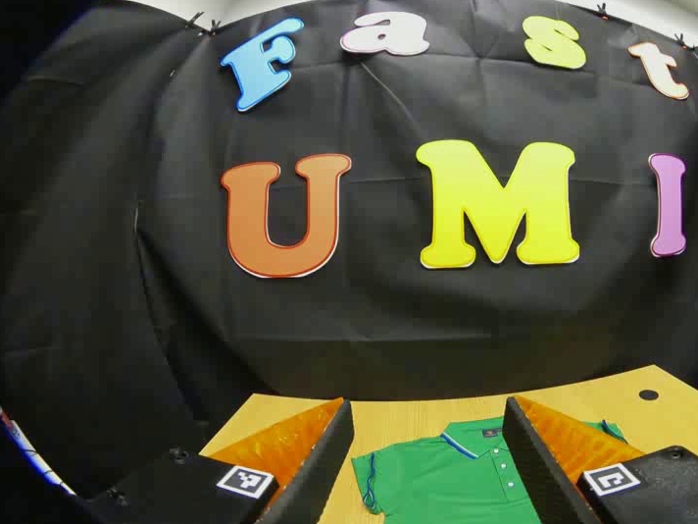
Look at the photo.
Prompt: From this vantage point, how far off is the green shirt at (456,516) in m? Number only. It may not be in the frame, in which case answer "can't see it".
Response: 0.273

